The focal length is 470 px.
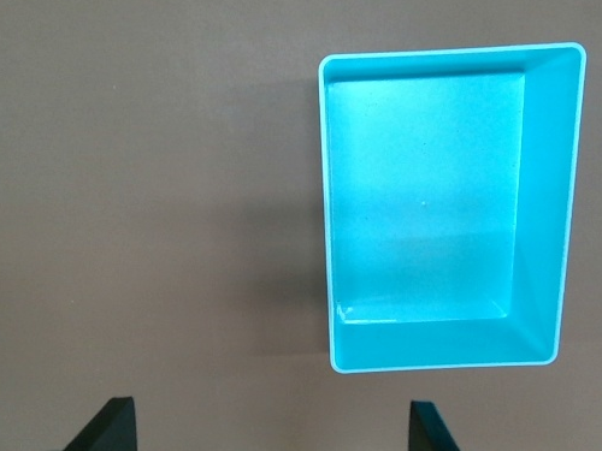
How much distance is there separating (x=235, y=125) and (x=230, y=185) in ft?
0.228

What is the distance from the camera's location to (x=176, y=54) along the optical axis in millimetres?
523

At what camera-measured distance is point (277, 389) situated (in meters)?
0.612

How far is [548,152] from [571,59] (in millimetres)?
92

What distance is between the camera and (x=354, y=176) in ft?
1.803

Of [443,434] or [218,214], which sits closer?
[443,434]

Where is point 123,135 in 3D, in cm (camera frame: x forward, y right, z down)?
(54.4, -20.5, -10.4)

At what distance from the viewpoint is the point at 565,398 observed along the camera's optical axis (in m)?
0.608

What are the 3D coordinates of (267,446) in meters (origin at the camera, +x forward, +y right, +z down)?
(0.633, -0.046, 0.307)

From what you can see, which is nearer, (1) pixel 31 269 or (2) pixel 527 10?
(2) pixel 527 10

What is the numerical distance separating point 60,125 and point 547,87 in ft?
1.758

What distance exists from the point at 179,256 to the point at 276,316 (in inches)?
5.58

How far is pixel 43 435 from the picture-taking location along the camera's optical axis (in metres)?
0.635

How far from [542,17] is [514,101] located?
9.0 centimetres

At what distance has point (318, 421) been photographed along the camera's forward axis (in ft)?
2.040

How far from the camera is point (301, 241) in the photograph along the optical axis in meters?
0.567

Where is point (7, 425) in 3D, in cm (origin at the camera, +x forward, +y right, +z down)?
(63.2, -40.5, 27.6)

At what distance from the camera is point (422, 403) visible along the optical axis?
138 millimetres

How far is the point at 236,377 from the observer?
60.9 cm

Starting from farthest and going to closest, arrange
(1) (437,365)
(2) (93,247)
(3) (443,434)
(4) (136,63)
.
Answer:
(2) (93,247) → (4) (136,63) → (1) (437,365) → (3) (443,434)

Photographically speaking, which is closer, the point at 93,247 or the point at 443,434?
the point at 443,434

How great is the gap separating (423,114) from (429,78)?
0.129 ft

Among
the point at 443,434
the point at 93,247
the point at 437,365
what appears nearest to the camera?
the point at 443,434
